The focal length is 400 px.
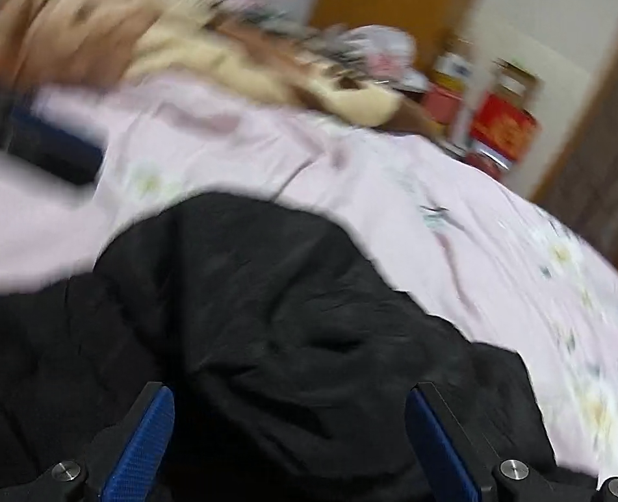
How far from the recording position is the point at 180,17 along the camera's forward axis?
73.4cm

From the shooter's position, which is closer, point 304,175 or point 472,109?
point 304,175

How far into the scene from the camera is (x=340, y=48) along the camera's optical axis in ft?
6.003

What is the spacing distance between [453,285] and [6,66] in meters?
0.811

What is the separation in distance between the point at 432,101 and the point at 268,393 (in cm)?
237.5

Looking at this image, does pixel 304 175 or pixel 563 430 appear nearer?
pixel 563 430

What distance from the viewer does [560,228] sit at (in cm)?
94.5

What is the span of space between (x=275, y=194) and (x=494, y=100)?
2193 mm

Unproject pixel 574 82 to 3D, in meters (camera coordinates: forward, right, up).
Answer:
(1.947, 1.676, 1.105)

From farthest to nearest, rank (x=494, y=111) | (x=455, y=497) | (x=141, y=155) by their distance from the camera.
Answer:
(x=494, y=111) > (x=141, y=155) > (x=455, y=497)

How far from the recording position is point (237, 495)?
20.9cm

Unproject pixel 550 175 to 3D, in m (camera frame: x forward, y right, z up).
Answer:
(2.235, 1.574, 0.527)

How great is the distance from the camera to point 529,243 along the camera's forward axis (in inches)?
31.83

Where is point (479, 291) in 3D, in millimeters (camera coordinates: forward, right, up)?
(523, 241, -53)

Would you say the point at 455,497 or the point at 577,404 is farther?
the point at 577,404

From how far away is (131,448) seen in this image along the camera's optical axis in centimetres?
7.8

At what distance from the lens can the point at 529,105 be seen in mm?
2153

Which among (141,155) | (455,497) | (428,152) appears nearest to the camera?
(455,497)

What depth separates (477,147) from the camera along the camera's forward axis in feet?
7.567

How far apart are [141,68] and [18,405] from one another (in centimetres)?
70.1

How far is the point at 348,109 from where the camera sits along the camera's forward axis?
947mm

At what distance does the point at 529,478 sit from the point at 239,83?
2.868 feet

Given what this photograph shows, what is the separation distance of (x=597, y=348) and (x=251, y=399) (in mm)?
613
